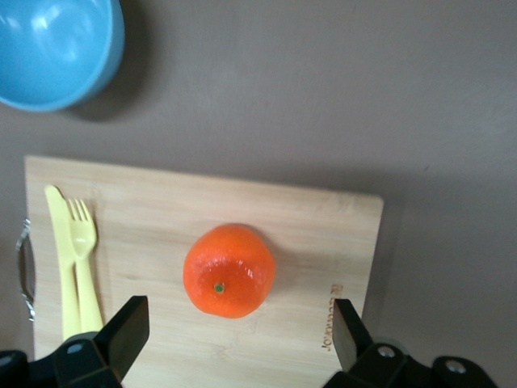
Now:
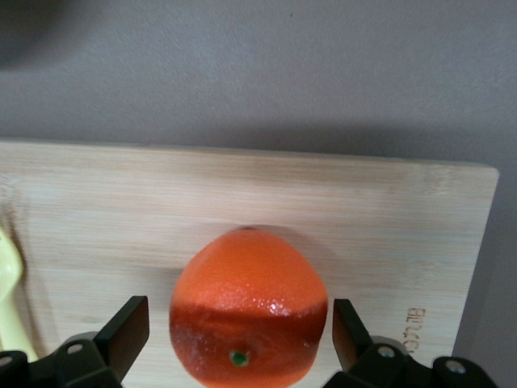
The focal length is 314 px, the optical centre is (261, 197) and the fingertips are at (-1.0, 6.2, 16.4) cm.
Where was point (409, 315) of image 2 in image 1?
[332, 289]
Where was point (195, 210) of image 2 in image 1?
[203, 212]
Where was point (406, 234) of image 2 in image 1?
[329, 235]
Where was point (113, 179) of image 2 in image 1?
[157, 189]
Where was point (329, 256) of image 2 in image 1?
[283, 246]
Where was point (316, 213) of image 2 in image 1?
[275, 218]
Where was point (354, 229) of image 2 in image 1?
[297, 230]
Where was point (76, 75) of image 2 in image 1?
[141, 129]
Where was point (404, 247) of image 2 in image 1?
[328, 244]
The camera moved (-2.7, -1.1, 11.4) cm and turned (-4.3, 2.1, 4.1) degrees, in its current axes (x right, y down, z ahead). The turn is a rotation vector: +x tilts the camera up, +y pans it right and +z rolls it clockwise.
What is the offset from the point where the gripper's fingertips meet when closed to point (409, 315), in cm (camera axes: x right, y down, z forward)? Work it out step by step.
In image 1: (332, 289)
Lens distortion: small
Corrected for the turn = (332, 289) rotated by (4.3, -2.1, -4.1) degrees = (324, 259)
Shift in x = 324 − 409 = -85 px
Pixels from centre = 324 − 261 = 63 px
Depth = (focal length × move right − pixels from centre × move ahead) ÷ shift = (314 × (-2.7) − 63 × 11.4) ÷ (-85) = (-847.8 − 718.2) ÷ (-85) = -1566 ÷ (-85) = 18.4 cm
Right of the camera = (x − centre x) × depth ÷ focal length = (409 − 261) × 18.4 ÷ 314 = 8.7 cm
Down from the camera = (y − centre y) × depth ÷ focal length = (315 − 197) × 18.4 ÷ 314 = 6.9 cm
From the fingertips = (right, down, depth) − fingertips = (8.7, 6.9, 18.4) − (-1.0, 6.2, 16.4) = (9.7, 0.7, 2.0) cm
Between the fingers? no
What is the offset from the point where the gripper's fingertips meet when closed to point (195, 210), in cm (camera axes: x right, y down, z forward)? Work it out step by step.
In image 1: (203, 212)
Lens distortion: small
Corrected for the turn = (203, 212) rotated by (4.3, -2.1, -4.1) degrees = (191, 193)
Shift in y = 193 − 210 = -17 px
Pixels from centre = 193 − 197 = -4 px
Depth = (focal length × move down − pixels from centre × move ahead) ÷ shift = (314 × (-1.1) − (-4) × 11.4) ÷ (-17) = (-345.4 − (-45.6)) ÷ (-17) = -299.8 ÷ (-17) = 17.6 cm
Right of the camera = (x − centre x) × depth ÷ focal length = (195 − 261) × 17.6 ÷ 314 = -3.7 cm
Down from the camera = (y − centre y) × depth ÷ focal length = (210 − 197) × 17.6 ÷ 314 = 0.7 cm
From the fingertips = (right, down, depth) − fingertips = (-3.7, 0.7, 17.6) − (-1.0, 6.2, 16.4) = (-2.7, -5.5, 1.2) cm
Between the fingers? no
